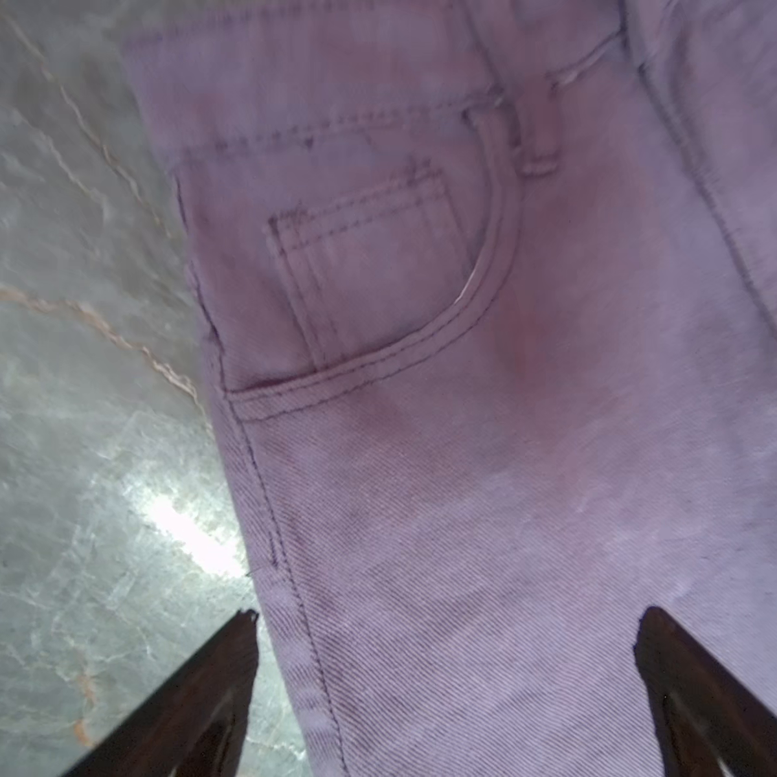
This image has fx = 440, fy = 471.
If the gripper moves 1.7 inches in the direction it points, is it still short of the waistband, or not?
Yes
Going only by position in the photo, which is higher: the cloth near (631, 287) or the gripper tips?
In the photo, the cloth near (631, 287) appears higher than the gripper tips.
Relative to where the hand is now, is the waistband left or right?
Left.
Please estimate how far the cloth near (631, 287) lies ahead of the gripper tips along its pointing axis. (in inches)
Roughly 3.6 inches.
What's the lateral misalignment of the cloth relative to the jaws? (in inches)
2.6 inches right.
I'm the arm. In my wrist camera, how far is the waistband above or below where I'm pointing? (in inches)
Jog 4.2 inches up.
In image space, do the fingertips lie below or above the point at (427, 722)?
In the photo, the fingertips are above the point at (427, 722).
